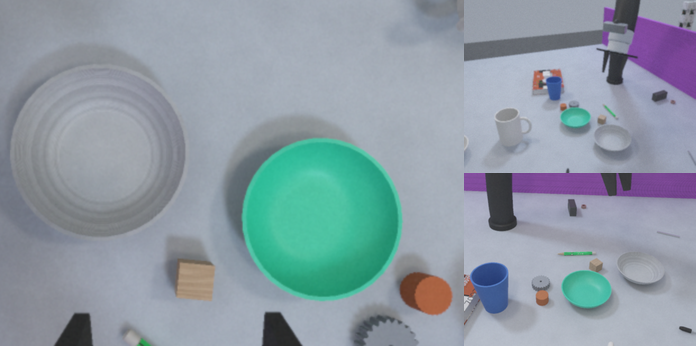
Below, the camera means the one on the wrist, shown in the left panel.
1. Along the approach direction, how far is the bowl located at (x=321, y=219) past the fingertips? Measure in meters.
0.212 m.
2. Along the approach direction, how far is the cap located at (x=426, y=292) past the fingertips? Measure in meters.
0.179 m.
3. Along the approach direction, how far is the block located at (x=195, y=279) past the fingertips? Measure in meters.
0.170 m.
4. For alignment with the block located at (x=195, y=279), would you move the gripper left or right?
Right.
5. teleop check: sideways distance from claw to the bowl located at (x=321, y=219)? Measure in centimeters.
Right 11.4 cm.
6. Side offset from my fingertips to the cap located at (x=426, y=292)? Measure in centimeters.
Right 18.7 cm.
